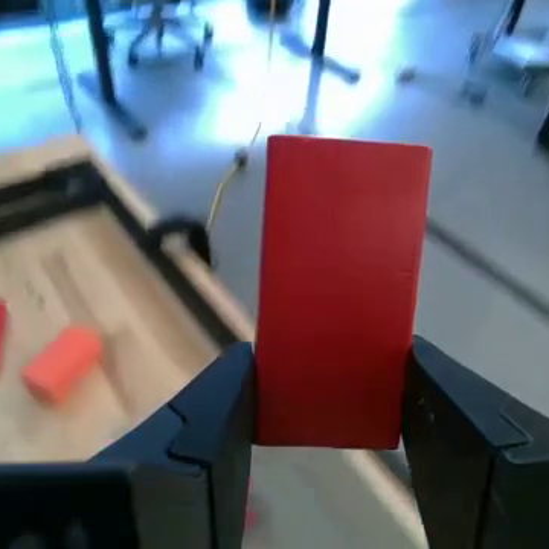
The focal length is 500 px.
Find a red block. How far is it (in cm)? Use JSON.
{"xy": [345, 221], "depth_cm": 9.4}
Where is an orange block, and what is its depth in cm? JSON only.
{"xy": [67, 359], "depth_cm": 40.8}
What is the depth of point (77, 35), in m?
3.281
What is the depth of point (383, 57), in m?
3.351
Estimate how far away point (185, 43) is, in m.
3.329
